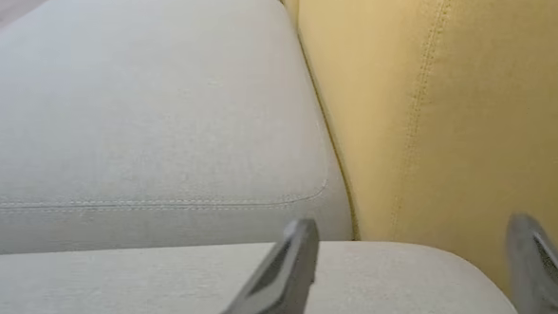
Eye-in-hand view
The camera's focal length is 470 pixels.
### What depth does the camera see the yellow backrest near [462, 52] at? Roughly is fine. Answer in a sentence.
From the lens, the yellow backrest near [462, 52] is about 43 centimeters away.

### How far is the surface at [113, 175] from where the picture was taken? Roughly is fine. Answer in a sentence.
The image puts the surface at [113, 175] at a depth of 55 centimeters.

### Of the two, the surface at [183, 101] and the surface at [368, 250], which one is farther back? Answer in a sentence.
As for the surface at [183, 101] and the surface at [368, 250], the farther away is the surface at [183, 101].

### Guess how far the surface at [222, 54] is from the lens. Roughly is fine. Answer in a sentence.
In this image, the depth of the surface at [222, 54] is roughly 89 centimeters.

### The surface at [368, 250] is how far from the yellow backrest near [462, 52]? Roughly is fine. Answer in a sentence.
The yellow backrest near [462, 52] and the surface at [368, 250] sit about 21 centimeters from each other.

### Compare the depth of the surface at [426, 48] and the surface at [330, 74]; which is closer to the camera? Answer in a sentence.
Of the surface at [426, 48] and the surface at [330, 74], the one in front from the camera's view is the surface at [426, 48].

